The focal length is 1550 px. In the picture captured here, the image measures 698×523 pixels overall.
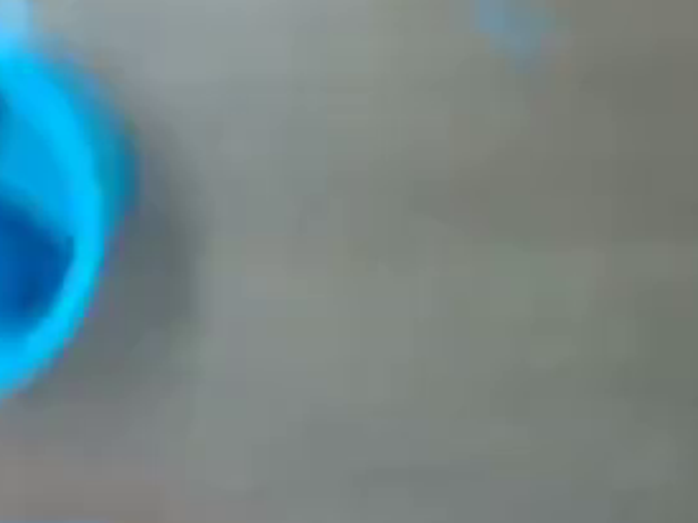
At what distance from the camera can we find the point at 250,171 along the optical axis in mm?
496

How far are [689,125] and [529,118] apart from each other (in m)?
0.050

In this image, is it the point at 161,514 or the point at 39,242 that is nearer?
the point at 39,242

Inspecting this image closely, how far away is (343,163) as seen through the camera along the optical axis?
19.42 inches

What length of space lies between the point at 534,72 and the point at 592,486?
0.142 metres

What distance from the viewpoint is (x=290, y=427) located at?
52.0cm

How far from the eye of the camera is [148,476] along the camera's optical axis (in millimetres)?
528

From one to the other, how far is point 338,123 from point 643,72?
96 mm

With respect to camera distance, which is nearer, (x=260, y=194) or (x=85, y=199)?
(x=85, y=199)

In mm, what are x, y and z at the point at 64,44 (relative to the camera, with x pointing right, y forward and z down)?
(-87, 488, -67)

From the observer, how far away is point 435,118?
48.7cm

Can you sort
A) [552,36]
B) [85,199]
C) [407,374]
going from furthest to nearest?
[407,374], [552,36], [85,199]

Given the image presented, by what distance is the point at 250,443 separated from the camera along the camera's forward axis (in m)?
0.523

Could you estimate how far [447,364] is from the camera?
0.510 m

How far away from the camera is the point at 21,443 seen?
52.8cm

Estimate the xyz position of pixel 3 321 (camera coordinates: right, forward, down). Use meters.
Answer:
(-0.106, 0.487, 0.019)

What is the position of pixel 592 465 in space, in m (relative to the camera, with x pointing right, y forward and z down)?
(0.082, 0.517, 0.069)

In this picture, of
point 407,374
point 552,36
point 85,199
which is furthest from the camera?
point 407,374

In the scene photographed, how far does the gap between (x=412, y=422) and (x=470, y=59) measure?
0.123 metres

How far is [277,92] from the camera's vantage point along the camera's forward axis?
488 mm

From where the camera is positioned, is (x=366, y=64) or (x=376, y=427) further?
(x=376, y=427)

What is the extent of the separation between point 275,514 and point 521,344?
0.340 feet

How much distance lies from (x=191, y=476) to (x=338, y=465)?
50mm
